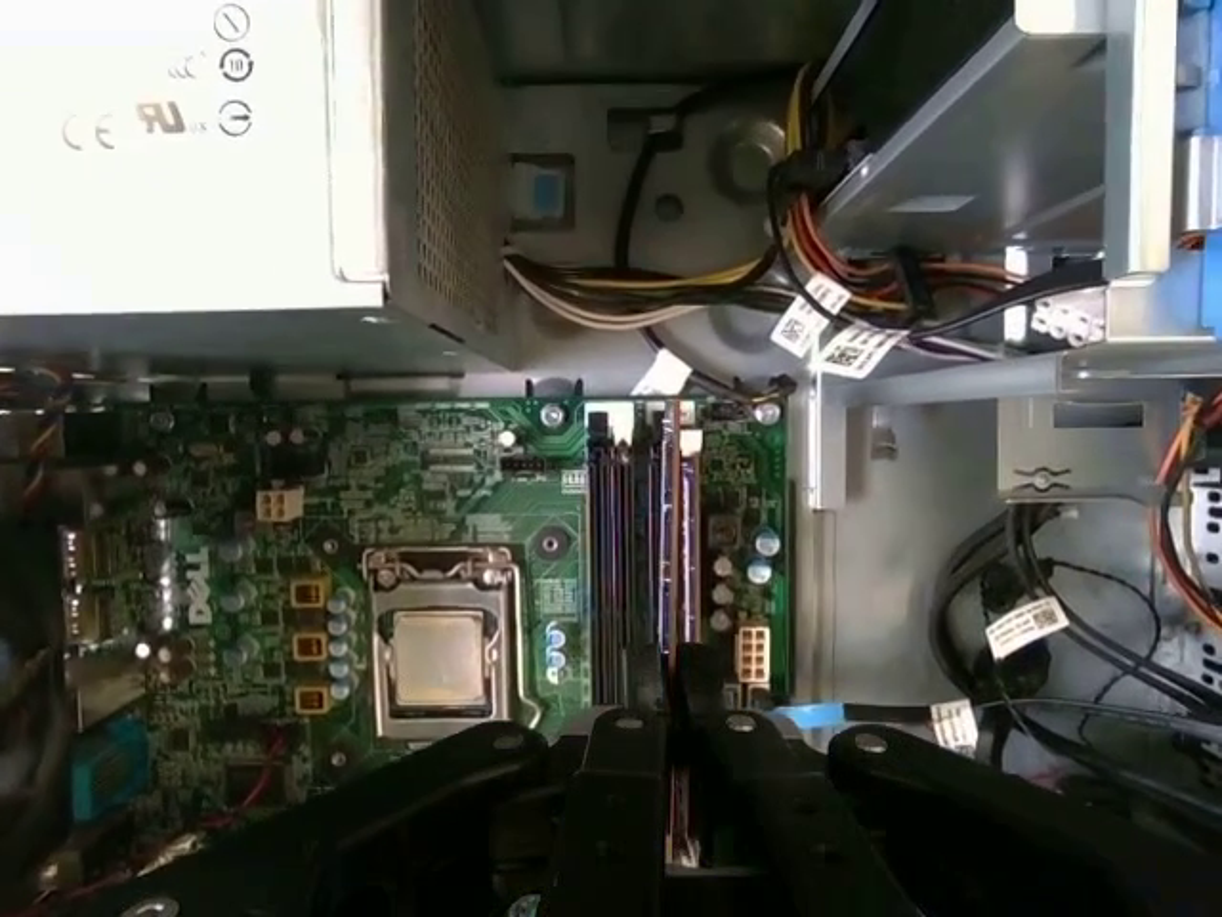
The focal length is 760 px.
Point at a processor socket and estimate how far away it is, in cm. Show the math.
Location: (447, 602)
Opposite edges: (373, 647), (523, 634)
Span in pixels = √((523 - 373)² + (647 - 634)²) = 151 px
Actual span ≈ 5.1 cm
Depth = focal length · actual span / span in pixels = 760 · 5.1 / 151 = 25.7 cm
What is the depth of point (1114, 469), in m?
0.214
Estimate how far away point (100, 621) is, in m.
0.256
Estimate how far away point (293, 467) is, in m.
0.255
